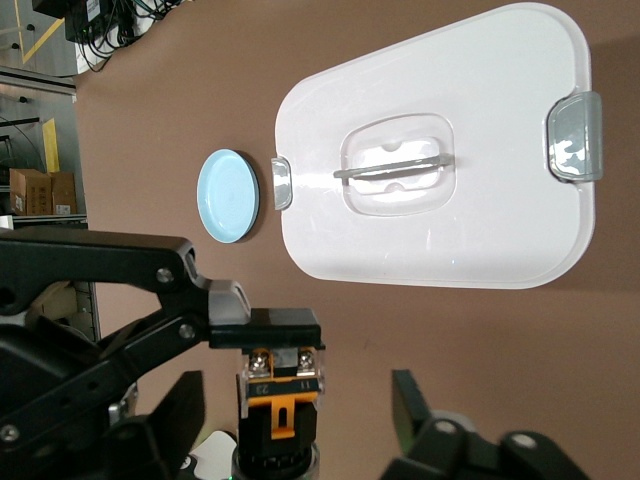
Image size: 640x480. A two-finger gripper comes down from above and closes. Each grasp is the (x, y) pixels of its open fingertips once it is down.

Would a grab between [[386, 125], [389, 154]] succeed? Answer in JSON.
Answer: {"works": false, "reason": "misses"}

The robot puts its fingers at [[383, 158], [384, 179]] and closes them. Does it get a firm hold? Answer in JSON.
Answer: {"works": true}

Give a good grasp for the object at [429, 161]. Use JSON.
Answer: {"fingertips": [[383, 154], [385, 183]]}

